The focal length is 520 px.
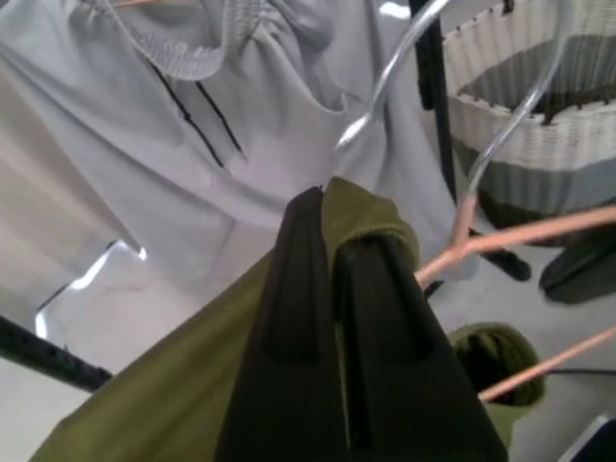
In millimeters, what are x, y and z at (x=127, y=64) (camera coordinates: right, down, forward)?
(-197, -182, 544)

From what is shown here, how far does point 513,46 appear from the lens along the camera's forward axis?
42.38 inches

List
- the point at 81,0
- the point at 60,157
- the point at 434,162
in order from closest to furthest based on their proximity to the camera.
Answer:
the point at 81,0
the point at 434,162
the point at 60,157

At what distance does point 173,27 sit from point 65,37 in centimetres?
10.9

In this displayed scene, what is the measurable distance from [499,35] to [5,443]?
155.9 cm

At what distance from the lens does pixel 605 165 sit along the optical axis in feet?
3.060

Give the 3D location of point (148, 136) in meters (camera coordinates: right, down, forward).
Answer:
(-0.204, -0.120, 0.644)

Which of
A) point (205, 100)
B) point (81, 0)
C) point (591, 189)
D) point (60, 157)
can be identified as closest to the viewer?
point (81, 0)

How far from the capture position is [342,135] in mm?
564

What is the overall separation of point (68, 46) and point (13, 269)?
105.6cm

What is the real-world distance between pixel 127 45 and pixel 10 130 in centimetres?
77.8

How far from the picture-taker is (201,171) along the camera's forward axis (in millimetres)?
690

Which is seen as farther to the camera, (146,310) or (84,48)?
(146,310)

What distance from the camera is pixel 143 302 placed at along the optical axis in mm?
1448

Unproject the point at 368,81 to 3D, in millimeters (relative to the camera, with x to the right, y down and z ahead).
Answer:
(63, -156, 536)

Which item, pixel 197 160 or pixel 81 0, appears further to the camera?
pixel 197 160

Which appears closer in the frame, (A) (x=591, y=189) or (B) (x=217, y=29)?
(B) (x=217, y=29)

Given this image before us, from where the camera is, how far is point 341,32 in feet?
1.621

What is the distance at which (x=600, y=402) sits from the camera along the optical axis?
0.803 m

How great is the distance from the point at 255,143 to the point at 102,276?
107.2 centimetres

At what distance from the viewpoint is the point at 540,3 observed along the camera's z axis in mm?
1001

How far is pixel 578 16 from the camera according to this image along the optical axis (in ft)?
3.371

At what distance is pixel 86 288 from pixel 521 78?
1308 millimetres
